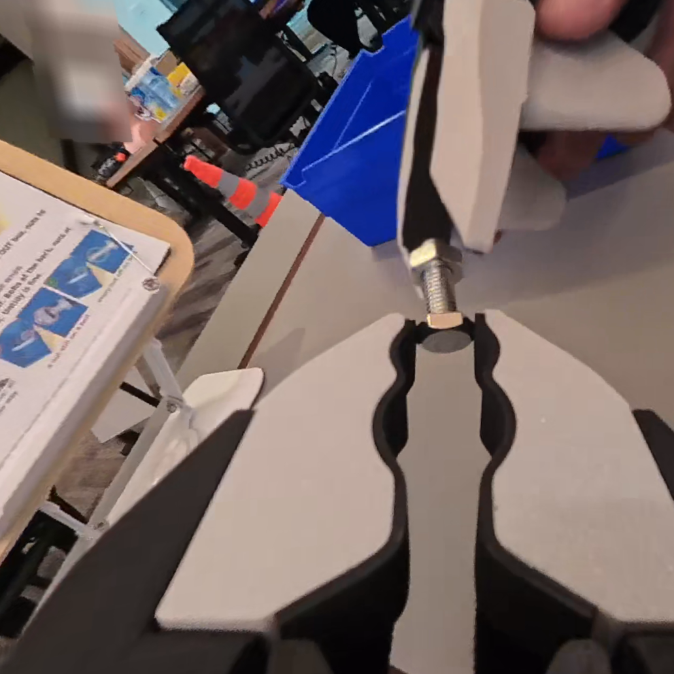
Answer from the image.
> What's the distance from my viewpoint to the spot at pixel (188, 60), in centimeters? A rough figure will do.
Approximately 268 centimetres
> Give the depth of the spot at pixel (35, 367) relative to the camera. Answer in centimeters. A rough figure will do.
Approximately 44 centimetres
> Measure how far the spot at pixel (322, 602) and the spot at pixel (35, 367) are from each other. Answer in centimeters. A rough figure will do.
Approximately 43 centimetres
